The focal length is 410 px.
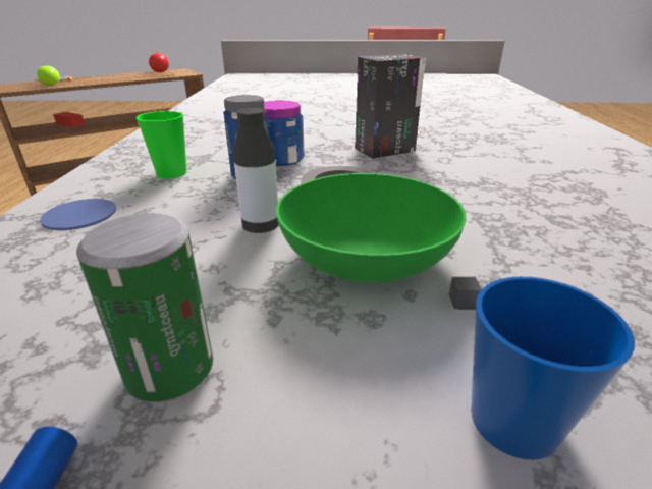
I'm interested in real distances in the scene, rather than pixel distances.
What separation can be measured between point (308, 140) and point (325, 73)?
3.027 feet

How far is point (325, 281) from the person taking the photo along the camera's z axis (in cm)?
42.4

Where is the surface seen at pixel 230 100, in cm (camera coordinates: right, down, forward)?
(-13.9, -21.0, 60.3)

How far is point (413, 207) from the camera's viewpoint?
49.8 cm

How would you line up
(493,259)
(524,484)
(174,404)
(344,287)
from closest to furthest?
(524,484), (174,404), (344,287), (493,259)

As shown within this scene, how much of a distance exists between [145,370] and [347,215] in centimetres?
30.5

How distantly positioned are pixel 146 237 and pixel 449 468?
23.4cm

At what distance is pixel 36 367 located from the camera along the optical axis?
325mm

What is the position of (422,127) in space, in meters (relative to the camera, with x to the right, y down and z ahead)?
(0.219, -0.265, 0.941)

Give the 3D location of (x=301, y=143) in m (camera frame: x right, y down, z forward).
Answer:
(-0.043, -0.177, 0.720)

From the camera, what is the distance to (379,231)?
0.502 m

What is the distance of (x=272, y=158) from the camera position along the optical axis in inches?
18.89

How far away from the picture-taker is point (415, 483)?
24.6 cm

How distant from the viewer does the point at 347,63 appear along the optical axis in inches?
64.31

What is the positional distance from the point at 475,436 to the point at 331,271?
0.175 m

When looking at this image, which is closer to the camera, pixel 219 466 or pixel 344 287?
pixel 219 466

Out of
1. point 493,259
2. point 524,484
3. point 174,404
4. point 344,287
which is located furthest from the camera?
point 493,259

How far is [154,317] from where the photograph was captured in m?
0.256

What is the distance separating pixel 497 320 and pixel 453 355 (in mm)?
70

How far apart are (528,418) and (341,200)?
0.335m

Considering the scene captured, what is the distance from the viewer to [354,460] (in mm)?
258

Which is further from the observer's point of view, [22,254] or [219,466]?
[22,254]

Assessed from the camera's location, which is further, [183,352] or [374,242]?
[374,242]
